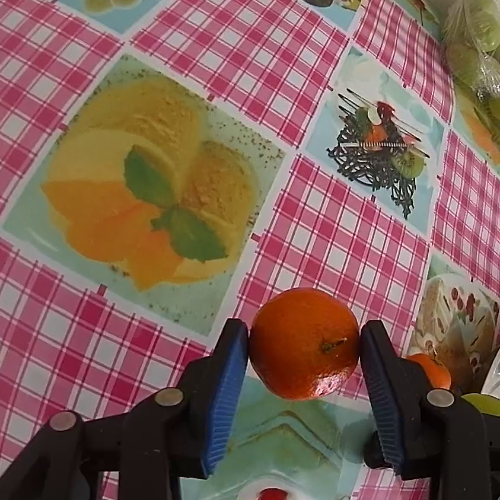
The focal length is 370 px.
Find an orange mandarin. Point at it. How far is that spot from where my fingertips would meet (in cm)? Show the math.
Where the fingertips would meet: pixel (299, 328), depth ≈ 13.1 cm
Orange mandarin: pixel (302, 343), depth ≈ 11.2 cm
Forward = object depth - fingertip depth = 11.2 - 13.1 = -1.9 cm
Right of the fingertips ≈ 0.1 cm
Down from the fingertips ≈ 0.0 cm
Total distance = √(forward² + right² + down²) = √((-1.9)² + 0.1² + 0.0²) = 1.9 cm
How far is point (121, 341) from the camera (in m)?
0.147
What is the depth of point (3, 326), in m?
0.118
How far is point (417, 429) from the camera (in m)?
0.071
